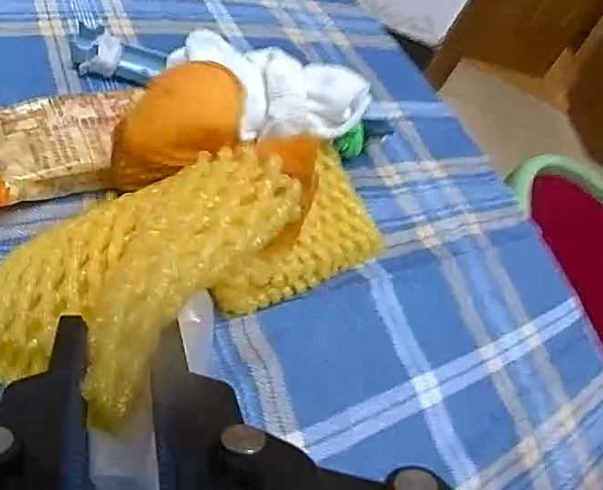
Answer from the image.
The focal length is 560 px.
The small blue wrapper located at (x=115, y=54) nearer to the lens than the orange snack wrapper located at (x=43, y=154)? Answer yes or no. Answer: no
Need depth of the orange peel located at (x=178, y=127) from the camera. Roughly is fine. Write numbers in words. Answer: sixteen centimetres
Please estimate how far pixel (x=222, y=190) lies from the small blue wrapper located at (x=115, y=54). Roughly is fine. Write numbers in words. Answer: thirteen centimetres
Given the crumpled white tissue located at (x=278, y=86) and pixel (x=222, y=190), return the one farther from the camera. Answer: the crumpled white tissue located at (x=278, y=86)
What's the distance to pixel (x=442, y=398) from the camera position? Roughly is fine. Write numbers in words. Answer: twenty-one centimetres
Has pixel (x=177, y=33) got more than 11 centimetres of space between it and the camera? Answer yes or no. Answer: yes
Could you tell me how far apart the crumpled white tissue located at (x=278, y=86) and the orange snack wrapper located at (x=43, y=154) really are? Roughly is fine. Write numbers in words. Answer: nine centimetres
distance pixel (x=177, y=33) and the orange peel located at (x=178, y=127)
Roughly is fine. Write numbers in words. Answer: fourteen centimetres
